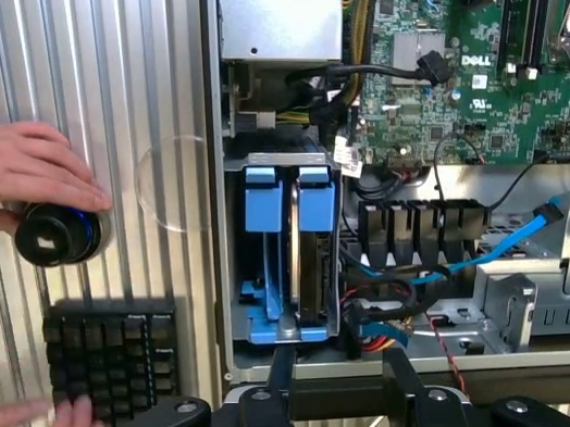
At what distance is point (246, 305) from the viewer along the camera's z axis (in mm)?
316

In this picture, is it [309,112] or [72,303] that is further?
[72,303]

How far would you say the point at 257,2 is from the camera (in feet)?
0.70

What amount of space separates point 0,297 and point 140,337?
154 millimetres

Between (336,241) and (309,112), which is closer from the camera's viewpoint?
(336,241)

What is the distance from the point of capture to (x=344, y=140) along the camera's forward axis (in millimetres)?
324

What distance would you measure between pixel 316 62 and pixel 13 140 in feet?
0.87

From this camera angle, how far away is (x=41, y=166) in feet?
1.16

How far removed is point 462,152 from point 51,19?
380mm

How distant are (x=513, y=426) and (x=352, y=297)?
0.782ft

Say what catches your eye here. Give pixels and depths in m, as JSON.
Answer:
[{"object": "disk", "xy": [309, 265], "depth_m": 0.270}, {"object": "black knob", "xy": [60, 235], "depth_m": 0.370}]

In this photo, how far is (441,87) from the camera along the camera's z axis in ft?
1.20

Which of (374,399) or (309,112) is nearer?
(374,399)

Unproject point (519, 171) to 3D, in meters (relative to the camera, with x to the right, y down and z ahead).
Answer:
(0.228, -0.041, 0.401)

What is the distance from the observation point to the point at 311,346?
287 mm

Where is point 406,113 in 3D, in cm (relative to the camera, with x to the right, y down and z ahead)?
(10.8, -8.9, 37.2)

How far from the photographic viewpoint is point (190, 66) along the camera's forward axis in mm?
381

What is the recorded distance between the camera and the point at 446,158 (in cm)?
38.5
